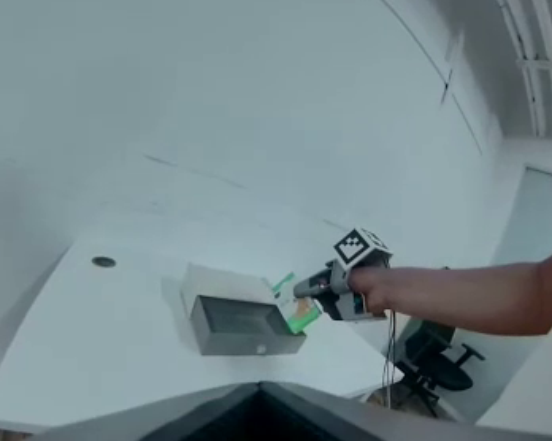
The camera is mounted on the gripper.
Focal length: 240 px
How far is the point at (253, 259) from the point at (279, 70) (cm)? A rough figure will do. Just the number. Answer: 68
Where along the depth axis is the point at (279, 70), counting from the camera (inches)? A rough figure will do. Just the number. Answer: 30
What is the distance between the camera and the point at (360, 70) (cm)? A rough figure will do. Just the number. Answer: 92
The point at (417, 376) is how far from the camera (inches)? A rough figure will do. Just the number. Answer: 64
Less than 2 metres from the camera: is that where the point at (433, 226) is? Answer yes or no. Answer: Yes
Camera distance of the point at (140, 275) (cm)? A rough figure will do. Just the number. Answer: 56
